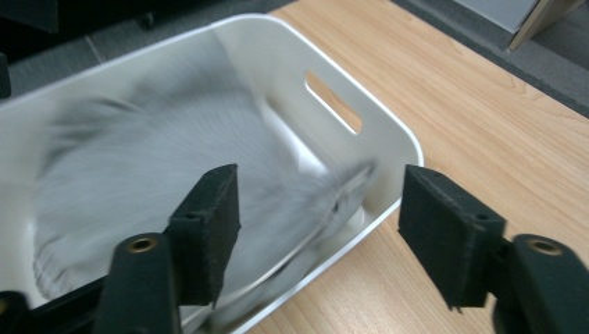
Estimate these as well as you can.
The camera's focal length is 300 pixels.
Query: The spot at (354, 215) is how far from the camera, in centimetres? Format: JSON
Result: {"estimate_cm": 25.5}
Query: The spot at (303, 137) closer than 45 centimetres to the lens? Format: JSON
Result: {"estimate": true}
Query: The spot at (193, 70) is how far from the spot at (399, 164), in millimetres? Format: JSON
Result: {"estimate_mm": 185}
